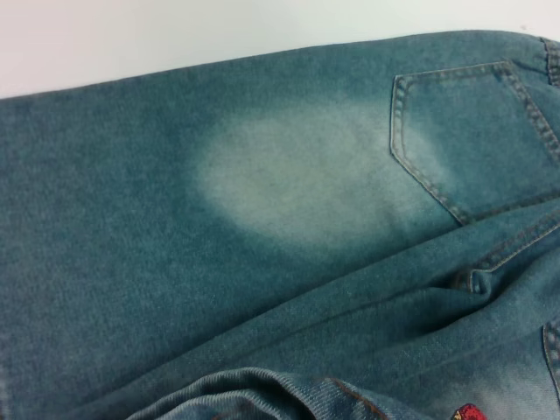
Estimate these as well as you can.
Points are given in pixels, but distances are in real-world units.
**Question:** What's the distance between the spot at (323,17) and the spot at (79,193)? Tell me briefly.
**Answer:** Just about 20.9cm.

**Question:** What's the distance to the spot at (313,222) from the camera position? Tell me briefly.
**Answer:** The camera is 29.1cm from the spot at (313,222).

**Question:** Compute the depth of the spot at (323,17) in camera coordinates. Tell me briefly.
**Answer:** 36.9cm, roughly.

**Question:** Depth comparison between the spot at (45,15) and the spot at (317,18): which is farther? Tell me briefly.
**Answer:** The spot at (317,18).

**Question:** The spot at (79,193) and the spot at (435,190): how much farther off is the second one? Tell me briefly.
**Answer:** It's 6.2cm deeper.

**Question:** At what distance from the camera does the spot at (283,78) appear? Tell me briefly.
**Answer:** 32.8cm from the camera.

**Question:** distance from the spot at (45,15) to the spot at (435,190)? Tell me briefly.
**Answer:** It comes to 24.8cm.

